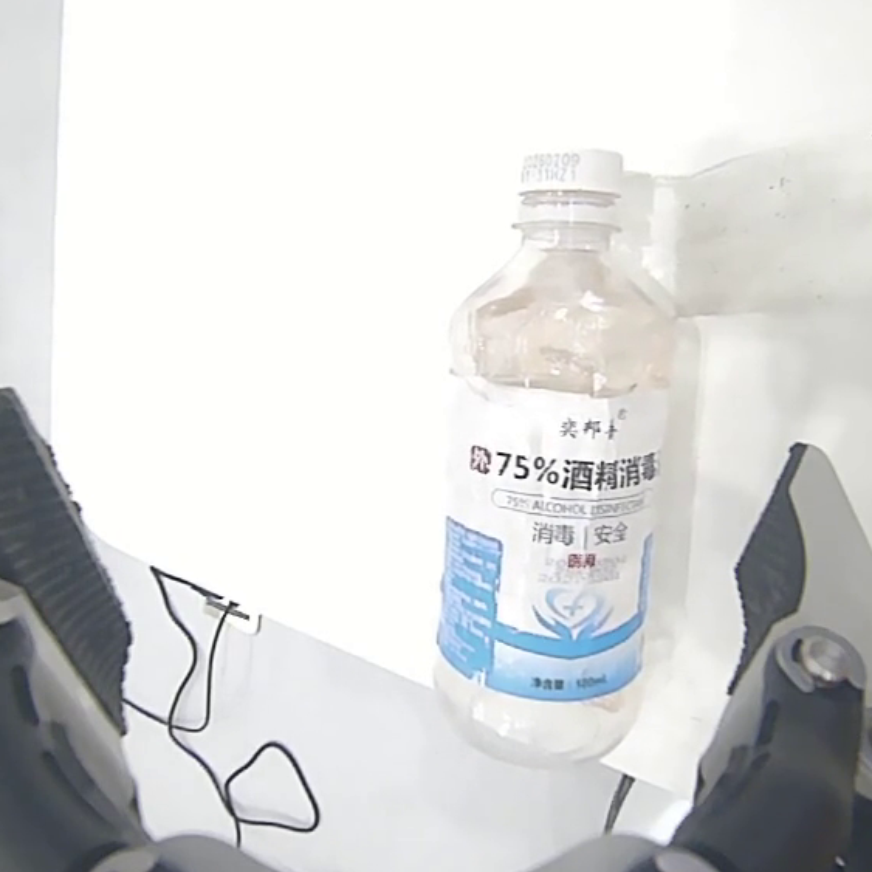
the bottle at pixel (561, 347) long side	17 cm
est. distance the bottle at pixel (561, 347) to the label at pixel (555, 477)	4 cm
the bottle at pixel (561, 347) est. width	6 cm
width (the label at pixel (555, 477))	6 cm
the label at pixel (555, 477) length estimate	9 cm
